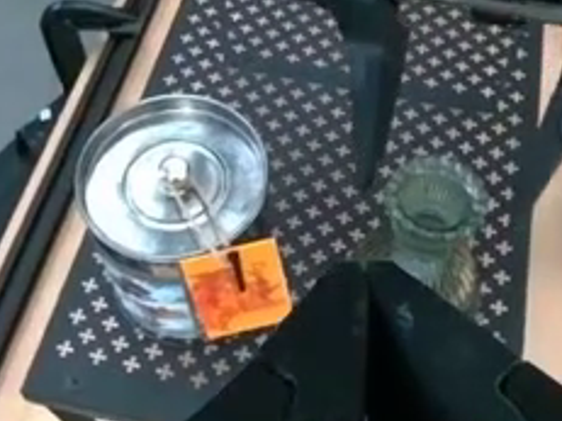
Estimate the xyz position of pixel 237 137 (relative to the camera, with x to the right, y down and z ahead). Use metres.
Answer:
(-0.018, -0.030, 0.318)

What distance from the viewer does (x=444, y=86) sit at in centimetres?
44.0

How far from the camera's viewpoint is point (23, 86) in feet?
5.376

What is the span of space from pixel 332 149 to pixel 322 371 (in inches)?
13.81

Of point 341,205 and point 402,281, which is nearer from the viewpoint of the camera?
point 402,281

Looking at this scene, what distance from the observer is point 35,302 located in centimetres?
52.0

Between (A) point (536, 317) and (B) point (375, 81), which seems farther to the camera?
(A) point (536, 317)

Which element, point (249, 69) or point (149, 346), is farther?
point (249, 69)

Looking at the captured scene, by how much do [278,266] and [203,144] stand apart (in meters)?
0.059

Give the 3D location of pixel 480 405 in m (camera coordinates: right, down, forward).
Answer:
(0.017, 0.016, 0.067)

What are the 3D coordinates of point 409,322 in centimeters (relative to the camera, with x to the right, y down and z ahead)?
(1.4, 1.2, 8.5)

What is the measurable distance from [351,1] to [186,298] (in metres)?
0.132

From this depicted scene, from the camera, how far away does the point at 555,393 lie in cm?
7.0

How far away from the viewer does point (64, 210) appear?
0.552 metres

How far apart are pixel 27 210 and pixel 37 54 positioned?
1.240 m

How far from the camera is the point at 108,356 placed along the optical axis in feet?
1.194

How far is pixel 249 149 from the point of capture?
0.315 meters

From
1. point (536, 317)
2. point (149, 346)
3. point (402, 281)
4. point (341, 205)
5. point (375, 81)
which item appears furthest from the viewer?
point (536, 317)

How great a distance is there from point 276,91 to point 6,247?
22.2 cm

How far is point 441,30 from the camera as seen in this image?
46.1 cm

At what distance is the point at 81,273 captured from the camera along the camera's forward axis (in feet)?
1.261

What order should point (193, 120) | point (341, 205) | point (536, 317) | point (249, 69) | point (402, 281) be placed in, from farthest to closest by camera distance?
point (536, 317), point (249, 69), point (341, 205), point (193, 120), point (402, 281)

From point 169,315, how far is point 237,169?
0.071m
